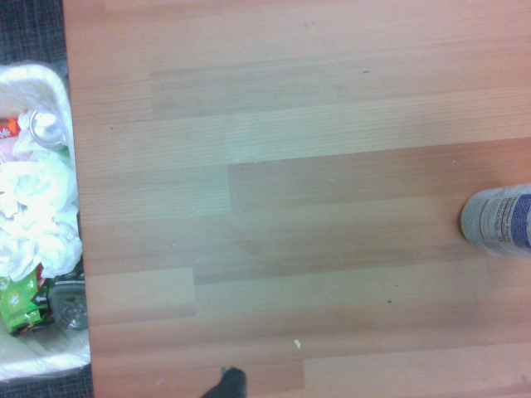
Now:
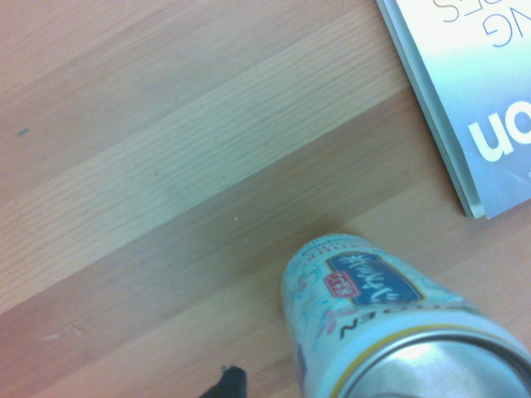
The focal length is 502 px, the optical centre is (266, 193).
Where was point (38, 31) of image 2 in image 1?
[397, 24]
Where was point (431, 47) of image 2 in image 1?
out of view
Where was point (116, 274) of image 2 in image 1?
[377, 162]
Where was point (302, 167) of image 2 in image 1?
[501, 149]
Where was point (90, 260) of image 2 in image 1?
[367, 149]
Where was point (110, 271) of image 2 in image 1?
[375, 159]
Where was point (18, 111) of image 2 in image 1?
[368, 59]
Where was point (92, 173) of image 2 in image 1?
[389, 105]
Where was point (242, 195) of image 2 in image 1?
[462, 150]
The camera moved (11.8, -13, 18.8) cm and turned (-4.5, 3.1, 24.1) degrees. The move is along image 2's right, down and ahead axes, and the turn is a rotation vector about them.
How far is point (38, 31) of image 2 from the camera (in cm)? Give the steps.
Match in image 1: (397, 24)
Lens distortion: small
With the camera's turn undone = (397, 24) rotated by (4.5, -3.1, -24.1) degrees = (283, -53)
Disparity in x = 283 − 38 = 245 px
Pixels from centre = 283 − 266 = 17 px
Depth = (focal length × move right − pixels from centre × move ahead) ÷ disparity = (502 × 11.8 − 17 × 18.8) ÷ 245 = (5923.6 − 319.6) ÷ 245 = 5604 ÷ 245 = 22.9 cm
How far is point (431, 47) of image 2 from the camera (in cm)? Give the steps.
Match in image 1: out of view, so can't triangulate
Estimated depth ≈ 22.9 cm
